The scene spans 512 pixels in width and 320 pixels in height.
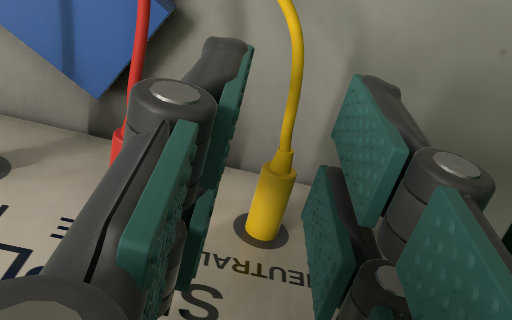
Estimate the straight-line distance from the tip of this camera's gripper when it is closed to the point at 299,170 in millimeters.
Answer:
97

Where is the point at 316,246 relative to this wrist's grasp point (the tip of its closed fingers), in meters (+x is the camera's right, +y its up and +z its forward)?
(0.010, -0.022, 0.002)

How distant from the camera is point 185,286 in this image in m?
0.114

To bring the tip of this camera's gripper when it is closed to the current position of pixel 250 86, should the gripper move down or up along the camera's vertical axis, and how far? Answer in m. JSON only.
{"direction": "up", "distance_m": 0.033}

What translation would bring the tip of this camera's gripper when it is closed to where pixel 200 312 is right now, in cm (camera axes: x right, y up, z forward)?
(-2.3, -4.4, 1.5)

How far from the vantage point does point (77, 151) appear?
0.666ft

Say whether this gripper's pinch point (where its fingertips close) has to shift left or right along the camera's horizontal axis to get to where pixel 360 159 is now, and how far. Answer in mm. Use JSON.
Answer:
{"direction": "right", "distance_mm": 18}

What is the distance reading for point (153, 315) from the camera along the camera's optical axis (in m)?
0.084

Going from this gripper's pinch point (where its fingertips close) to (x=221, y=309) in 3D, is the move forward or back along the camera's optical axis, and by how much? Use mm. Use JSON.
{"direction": "forward", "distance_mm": 18}

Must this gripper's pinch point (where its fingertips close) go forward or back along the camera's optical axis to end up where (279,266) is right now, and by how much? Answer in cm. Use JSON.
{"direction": "forward", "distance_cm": 4.2}

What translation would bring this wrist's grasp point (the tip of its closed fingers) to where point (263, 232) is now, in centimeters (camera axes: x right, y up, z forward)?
(-0.4, -2.5, 5.0)

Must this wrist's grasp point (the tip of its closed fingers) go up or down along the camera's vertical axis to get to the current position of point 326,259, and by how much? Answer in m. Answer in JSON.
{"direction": "down", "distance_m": 0.023}

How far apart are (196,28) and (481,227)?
0.148 metres

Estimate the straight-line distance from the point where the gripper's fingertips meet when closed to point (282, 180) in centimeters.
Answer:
4.0

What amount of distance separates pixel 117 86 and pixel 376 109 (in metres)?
0.132

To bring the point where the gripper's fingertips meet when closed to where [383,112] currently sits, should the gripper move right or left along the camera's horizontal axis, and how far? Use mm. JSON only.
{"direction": "right", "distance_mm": 23}

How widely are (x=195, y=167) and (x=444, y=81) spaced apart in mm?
149

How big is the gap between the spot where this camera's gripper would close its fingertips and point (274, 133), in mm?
88

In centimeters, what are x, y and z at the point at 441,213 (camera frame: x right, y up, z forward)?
(3.1, -0.9, 8.1)

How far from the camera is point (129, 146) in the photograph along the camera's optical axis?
3.09 inches
